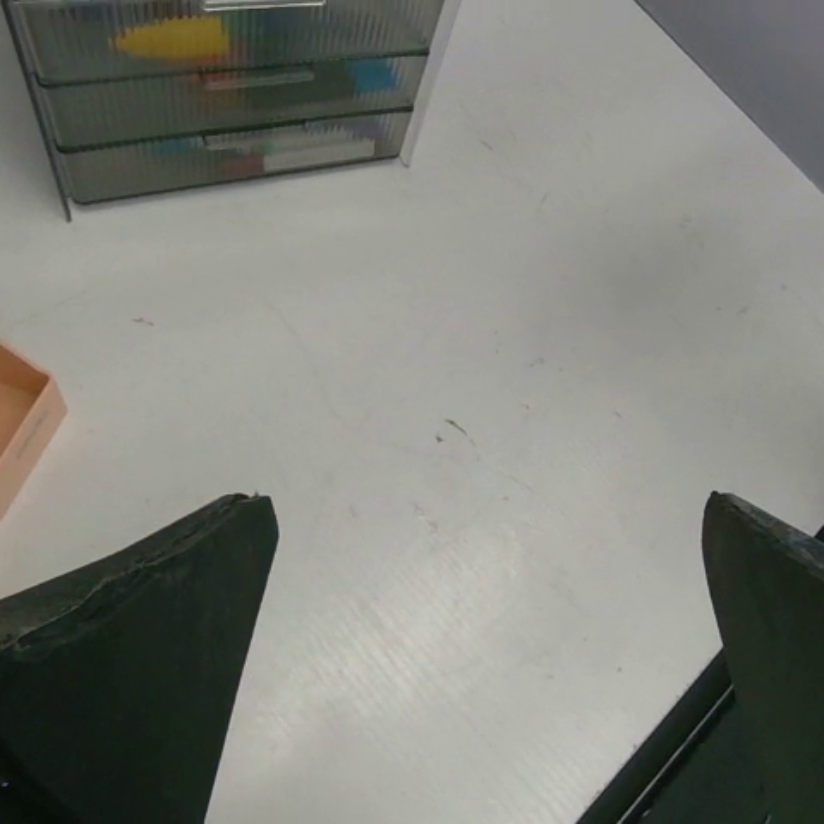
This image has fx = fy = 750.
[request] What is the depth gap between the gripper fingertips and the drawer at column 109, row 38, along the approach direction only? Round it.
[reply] Around 33 cm to go.
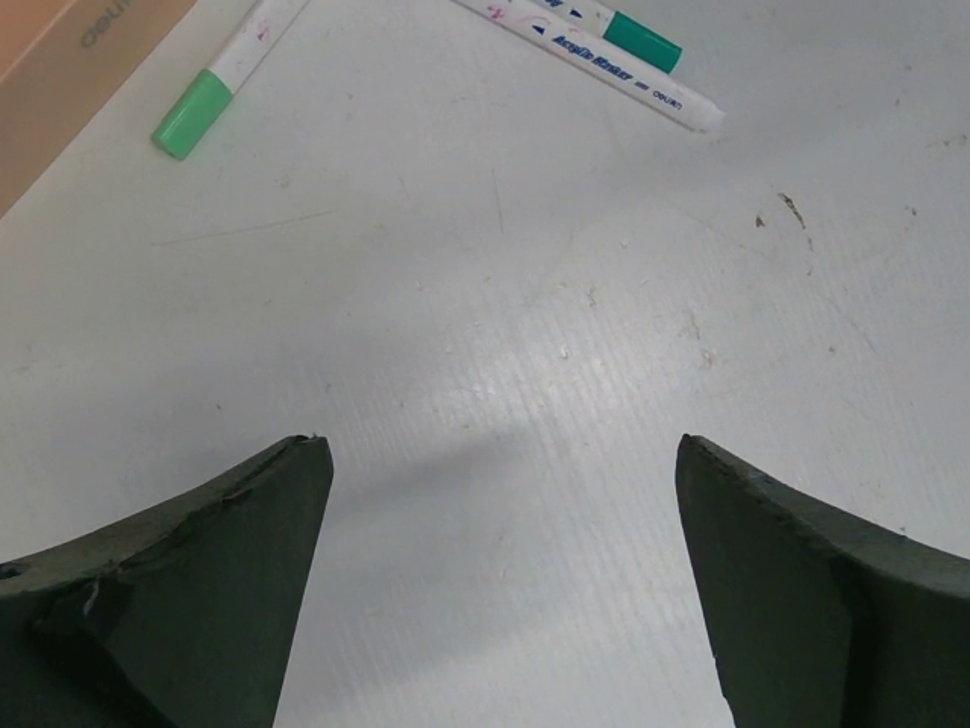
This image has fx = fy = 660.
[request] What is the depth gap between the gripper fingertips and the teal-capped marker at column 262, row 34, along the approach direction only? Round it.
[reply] Around 16 cm to go.
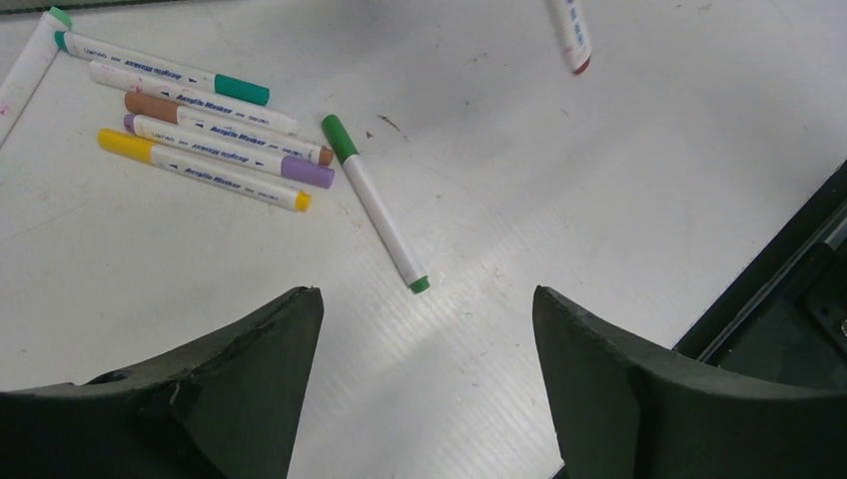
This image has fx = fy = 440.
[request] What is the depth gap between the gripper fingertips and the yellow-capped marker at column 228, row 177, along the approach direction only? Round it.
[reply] Around 11 cm to go.
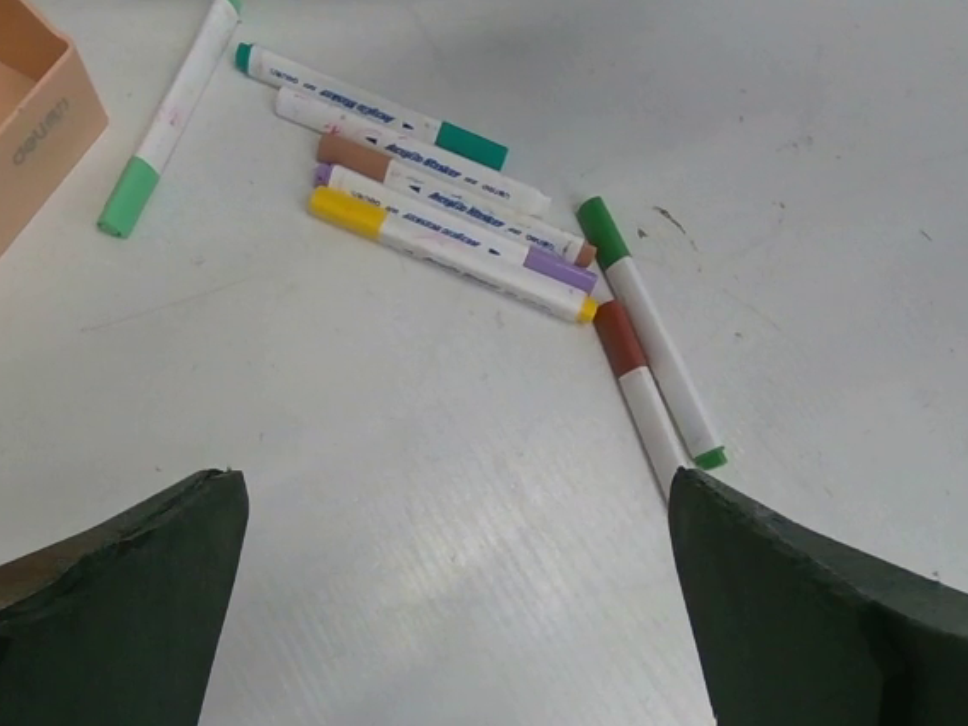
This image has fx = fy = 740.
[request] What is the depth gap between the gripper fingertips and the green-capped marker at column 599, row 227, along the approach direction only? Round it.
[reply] Around 17 cm to go.
